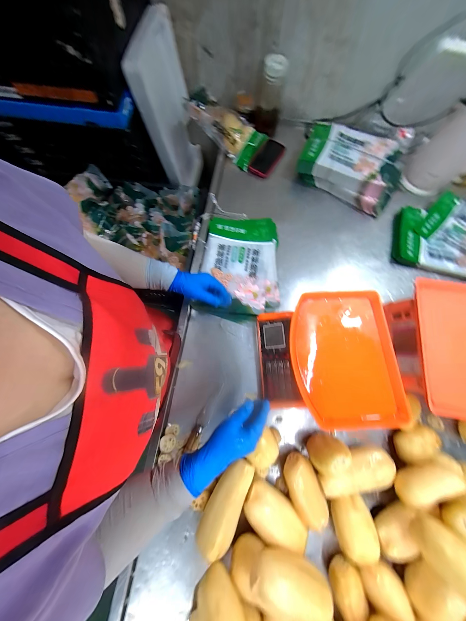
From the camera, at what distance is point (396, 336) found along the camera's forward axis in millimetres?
519

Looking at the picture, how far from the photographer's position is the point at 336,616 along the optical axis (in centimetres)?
41.3

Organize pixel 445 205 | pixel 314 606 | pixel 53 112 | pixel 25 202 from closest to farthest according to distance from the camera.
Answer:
pixel 25 202 < pixel 314 606 < pixel 53 112 < pixel 445 205

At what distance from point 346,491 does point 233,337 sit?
16.48 inches

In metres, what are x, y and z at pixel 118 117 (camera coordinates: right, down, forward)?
(-0.321, -0.540, 0.551)

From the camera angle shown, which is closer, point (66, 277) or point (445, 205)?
point (66, 277)

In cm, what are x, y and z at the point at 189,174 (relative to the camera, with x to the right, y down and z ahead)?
(-22.5, -71.0, 102.9)

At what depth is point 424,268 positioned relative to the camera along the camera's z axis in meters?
0.620

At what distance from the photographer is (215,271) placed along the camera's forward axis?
591mm

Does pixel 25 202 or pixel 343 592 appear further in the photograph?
pixel 343 592

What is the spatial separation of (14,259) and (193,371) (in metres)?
0.431

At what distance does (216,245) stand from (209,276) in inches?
7.24

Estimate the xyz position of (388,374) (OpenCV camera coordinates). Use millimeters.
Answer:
(340, 140, 430)

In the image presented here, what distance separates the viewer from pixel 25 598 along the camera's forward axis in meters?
0.136

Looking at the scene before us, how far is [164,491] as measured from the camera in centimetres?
30.1

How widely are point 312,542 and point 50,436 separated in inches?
23.31

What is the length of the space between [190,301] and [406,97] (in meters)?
0.984

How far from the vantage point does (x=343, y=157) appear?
66.9cm

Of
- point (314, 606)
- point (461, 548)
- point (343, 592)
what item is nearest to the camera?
point (314, 606)

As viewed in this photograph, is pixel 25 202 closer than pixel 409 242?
Yes

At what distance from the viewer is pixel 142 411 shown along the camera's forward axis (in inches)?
9.13

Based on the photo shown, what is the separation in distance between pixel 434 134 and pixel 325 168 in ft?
1.212

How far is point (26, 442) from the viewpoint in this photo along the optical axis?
0.489ft
